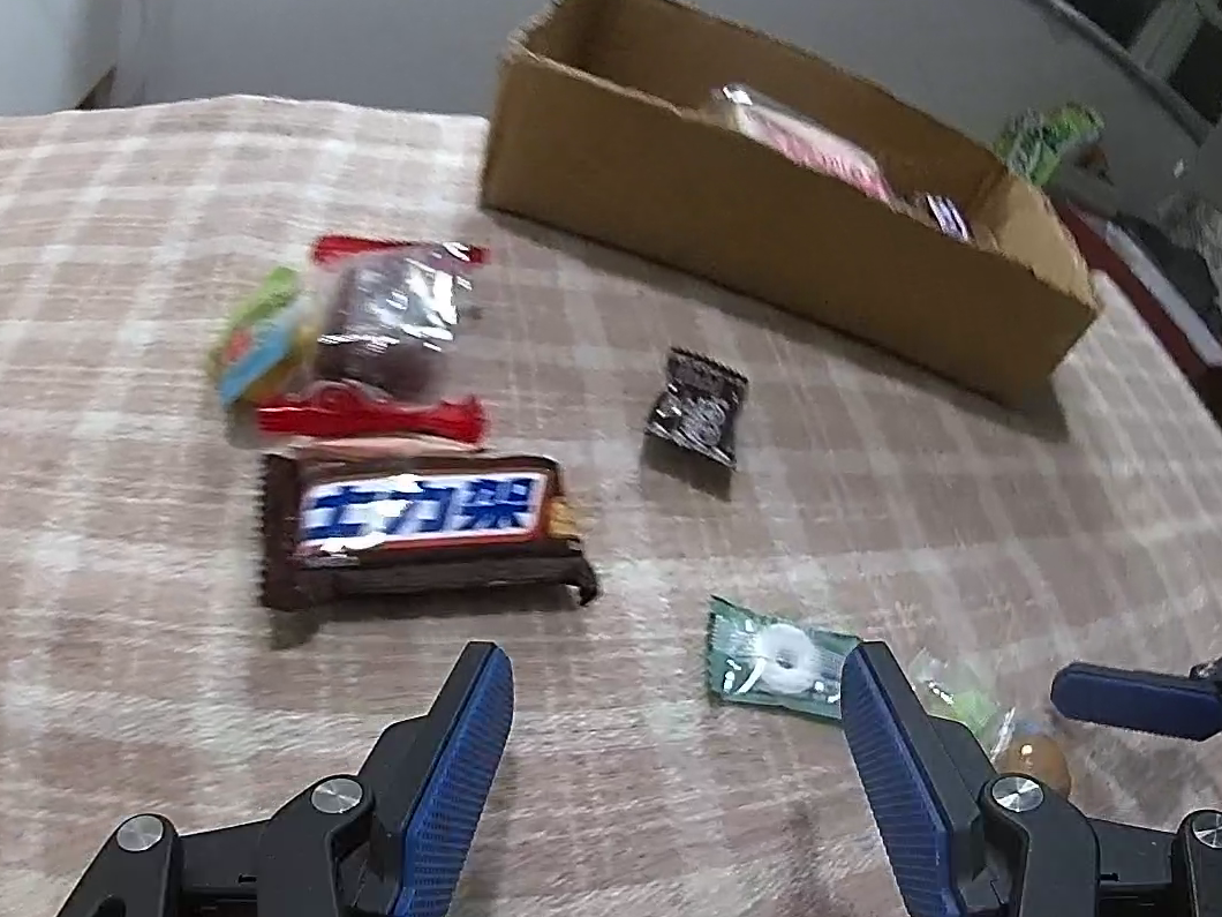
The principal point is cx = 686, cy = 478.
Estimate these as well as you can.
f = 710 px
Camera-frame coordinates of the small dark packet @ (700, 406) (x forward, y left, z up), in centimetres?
21.0, -0.7, 2.0
